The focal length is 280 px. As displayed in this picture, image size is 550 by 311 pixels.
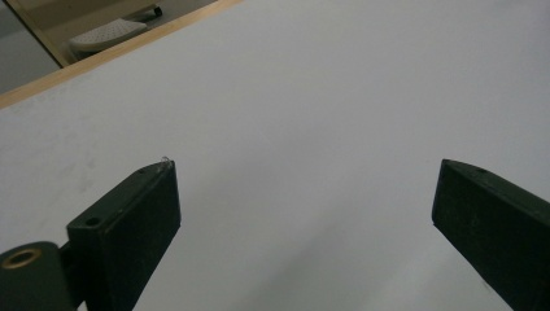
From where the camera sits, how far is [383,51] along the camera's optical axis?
272 millimetres

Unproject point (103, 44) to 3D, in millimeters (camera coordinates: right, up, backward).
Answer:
(-960, 619, -1558)

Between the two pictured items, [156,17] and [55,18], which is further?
[156,17]

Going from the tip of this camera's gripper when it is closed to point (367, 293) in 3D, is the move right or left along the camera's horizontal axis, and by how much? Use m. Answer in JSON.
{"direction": "right", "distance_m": 0.038}

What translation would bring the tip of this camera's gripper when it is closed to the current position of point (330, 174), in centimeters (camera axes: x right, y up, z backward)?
(2.8, -0.5, -7.8)

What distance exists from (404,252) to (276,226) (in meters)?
0.07

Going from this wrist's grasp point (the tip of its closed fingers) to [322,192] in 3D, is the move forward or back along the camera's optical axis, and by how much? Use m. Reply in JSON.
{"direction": "forward", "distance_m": 0.070}

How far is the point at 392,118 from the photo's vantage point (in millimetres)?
215

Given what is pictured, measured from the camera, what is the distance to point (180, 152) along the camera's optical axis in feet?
0.74

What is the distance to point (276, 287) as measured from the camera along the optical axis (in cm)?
15.1

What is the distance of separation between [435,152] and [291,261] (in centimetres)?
12.1

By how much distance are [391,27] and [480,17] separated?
0.09 meters

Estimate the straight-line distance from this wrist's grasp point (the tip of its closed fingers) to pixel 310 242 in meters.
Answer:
0.07

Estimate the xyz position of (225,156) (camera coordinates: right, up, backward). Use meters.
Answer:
(-0.039, 0.000, -0.216)

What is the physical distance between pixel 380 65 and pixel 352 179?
0.13m

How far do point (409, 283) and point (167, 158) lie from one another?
18.4 cm

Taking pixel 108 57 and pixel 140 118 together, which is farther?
pixel 108 57

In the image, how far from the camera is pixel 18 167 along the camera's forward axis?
0.24 metres

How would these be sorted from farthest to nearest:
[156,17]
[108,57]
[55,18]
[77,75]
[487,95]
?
[156,17] → [55,18] → [108,57] → [77,75] → [487,95]

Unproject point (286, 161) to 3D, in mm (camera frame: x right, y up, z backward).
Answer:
(8, -4, -205)

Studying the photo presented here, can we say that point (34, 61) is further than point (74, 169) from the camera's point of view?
Yes

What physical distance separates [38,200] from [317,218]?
21.2 cm

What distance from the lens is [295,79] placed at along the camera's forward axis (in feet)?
0.86

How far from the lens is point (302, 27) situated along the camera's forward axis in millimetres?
323

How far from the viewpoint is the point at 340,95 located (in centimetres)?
24.1

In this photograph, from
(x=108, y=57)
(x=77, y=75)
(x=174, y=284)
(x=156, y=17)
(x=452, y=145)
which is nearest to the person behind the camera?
(x=174, y=284)

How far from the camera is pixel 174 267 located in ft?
0.55
